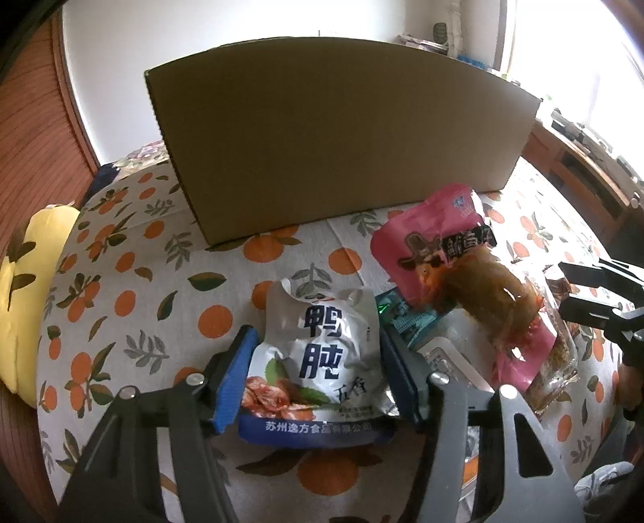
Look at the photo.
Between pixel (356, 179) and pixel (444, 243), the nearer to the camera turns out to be pixel (444, 243).
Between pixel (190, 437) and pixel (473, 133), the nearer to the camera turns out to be pixel (190, 437).
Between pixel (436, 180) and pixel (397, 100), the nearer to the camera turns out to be pixel (397, 100).
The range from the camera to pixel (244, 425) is 8.0cm.
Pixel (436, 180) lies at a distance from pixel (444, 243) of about 8.9cm.
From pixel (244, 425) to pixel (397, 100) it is 17.4cm.
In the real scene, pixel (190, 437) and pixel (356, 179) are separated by 15.7cm, point to point.
